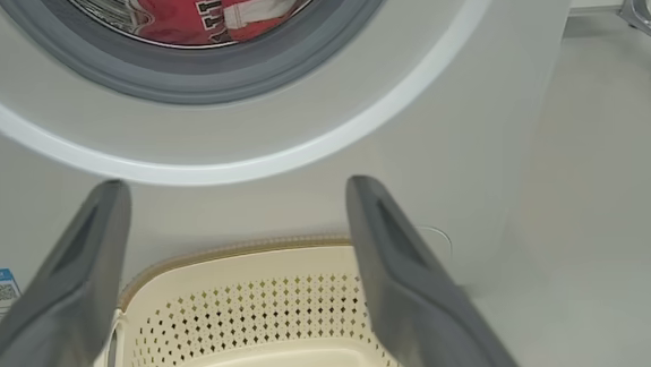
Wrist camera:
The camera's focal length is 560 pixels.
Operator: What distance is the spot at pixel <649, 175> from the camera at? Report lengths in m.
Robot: about 0.860 metres
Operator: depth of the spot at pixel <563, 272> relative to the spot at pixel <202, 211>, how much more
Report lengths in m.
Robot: about 0.222 metres
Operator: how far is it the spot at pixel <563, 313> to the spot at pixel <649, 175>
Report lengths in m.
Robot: about 0.314 metres
